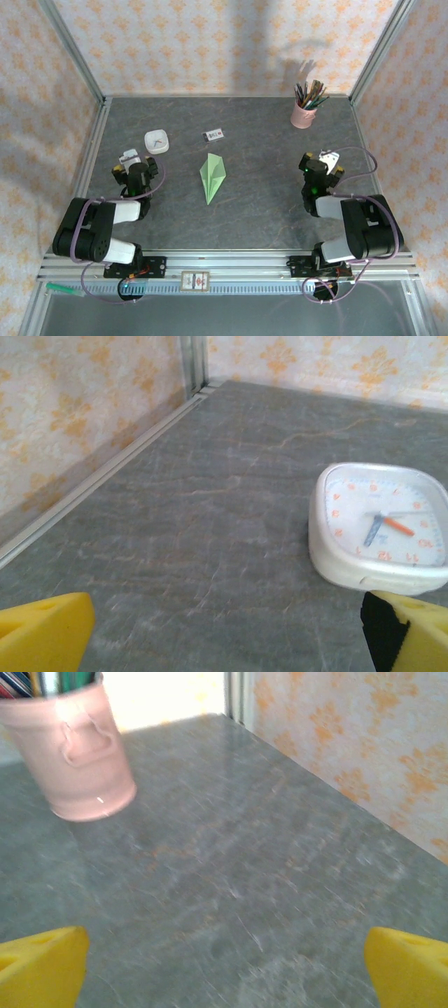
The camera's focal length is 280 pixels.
depth order point <187, 526> vs point <197, 613> - farther - point <187, 526>
sensor-to-white rounded-square clock at pixel <382, 525> distance - 18.8cm
deeper object, point <126, 355> vs point <321, 620> - point <126, 355>
point <167, 565> distance to camera - 21.2cm
point <200, 612> z-depth - 18.5cm
range to point <137, 602> - 19.1cm
